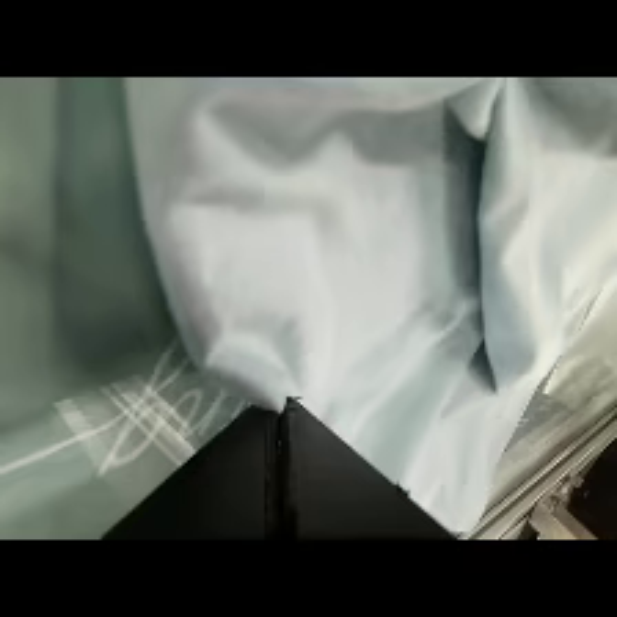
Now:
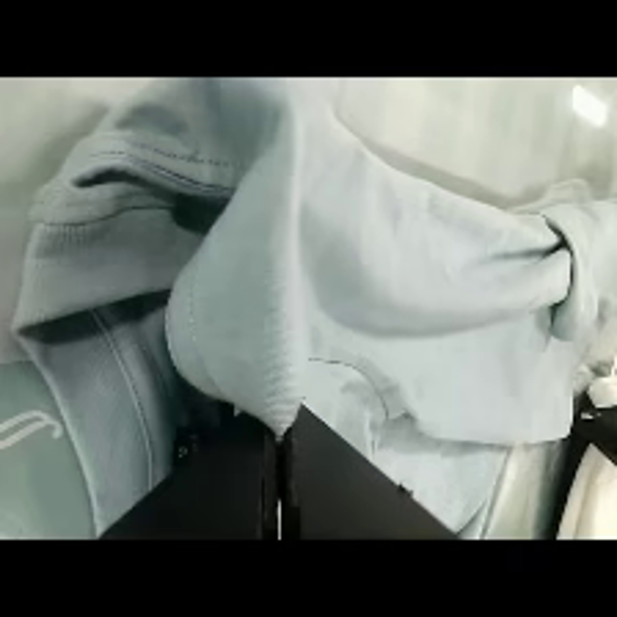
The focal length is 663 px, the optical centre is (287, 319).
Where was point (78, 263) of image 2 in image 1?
out of view
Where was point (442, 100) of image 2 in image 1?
out of view
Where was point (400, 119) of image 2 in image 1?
out of view
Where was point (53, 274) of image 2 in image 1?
out of view
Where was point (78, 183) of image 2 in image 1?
out of view
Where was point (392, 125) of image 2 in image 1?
out of view
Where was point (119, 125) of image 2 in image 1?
out of view
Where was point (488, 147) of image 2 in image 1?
out of view
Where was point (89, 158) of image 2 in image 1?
out of view
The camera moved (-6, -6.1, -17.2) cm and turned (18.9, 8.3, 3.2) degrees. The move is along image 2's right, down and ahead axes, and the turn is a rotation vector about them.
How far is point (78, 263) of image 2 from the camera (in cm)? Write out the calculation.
Same point in image 1: out of view, so can't triangulate
Depth ≈ 17.6 cm
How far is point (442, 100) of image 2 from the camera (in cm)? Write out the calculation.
Same point in image 1: out of view, so can't triangulate
Depth ≈ 32.8 cm
